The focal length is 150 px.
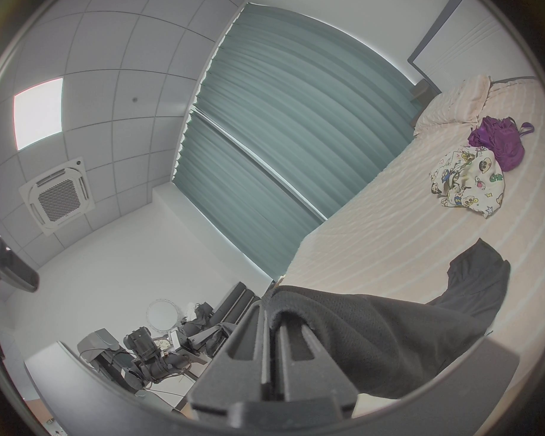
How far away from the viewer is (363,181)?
1514 mm

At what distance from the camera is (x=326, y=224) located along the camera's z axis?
1.440 m

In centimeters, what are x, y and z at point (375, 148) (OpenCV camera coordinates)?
(105.4, -70.9, 132.0)

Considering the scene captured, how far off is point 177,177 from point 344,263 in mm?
3218

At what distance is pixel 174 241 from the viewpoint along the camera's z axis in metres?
2.487

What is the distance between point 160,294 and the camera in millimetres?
1875

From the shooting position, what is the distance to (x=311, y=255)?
1146mm

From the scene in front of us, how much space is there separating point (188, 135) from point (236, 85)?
3.830 feet

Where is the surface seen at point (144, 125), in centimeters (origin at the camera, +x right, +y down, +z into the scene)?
(-172.6, -127.7, 150.3)

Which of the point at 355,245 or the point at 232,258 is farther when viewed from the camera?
the point at 232,258

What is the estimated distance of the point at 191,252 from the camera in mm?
2531

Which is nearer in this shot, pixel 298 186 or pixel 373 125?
pixel 373 125

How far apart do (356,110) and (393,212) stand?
1.234 metres

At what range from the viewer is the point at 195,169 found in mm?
2425

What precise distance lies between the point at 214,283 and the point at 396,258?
2.634 meters

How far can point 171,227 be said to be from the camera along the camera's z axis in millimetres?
2598

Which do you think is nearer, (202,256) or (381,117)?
(381,117)

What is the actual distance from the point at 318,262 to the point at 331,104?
4.999 feet

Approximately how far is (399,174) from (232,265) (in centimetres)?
254.9

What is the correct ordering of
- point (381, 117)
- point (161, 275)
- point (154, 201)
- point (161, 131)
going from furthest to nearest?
point (154, 201) > point (161, 275) > point (161, 131) > point (381, 117)

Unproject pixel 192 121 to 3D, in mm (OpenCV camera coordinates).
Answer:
(-1263, -1547, 2034)

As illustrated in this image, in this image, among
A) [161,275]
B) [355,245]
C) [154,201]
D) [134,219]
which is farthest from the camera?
[154,201]

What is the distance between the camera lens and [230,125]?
72.52 inches
